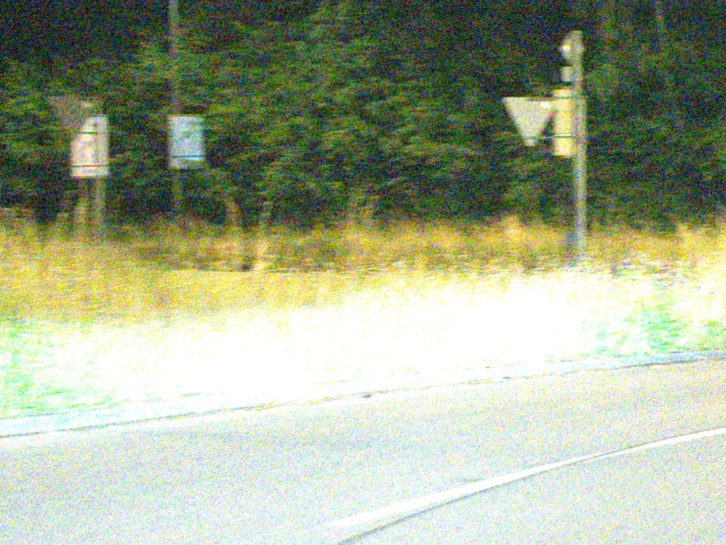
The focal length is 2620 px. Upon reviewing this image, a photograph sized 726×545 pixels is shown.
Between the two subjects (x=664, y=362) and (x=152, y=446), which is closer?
(x=152, y=446)

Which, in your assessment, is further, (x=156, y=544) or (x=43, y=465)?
(x=43, y=465)

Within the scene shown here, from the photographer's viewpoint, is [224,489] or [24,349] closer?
[224,489]

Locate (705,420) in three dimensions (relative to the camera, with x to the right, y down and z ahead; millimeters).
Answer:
(2464, 1054, 18736)

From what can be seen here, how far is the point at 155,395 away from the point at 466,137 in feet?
184

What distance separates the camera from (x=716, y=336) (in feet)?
82.3

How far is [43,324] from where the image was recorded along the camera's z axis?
16.7m

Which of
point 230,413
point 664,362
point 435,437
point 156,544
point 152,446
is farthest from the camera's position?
point 664,362

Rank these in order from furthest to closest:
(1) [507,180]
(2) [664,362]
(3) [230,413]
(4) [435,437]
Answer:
(1) [507,180] > (2) [664,362] > (3) [230,413] > (4) [435,437]

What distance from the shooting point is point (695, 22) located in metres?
69.3

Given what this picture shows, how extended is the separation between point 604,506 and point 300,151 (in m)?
63.1

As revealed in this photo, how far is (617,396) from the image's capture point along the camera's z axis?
20.7 meters

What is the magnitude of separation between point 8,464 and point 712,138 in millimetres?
55347

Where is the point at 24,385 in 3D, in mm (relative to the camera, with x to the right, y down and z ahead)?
(-2131, 705, 16526)

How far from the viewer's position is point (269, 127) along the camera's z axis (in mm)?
77294

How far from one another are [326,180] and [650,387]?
5339cm

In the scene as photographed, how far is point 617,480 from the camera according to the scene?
14.8 m

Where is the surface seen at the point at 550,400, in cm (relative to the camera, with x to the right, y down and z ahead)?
(144, 98, 2005)

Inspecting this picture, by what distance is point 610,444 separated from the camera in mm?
16951

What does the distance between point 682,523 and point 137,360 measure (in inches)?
223

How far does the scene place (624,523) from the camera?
12.9 meters

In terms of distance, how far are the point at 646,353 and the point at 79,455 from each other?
955cm

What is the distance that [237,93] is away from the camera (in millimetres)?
79620
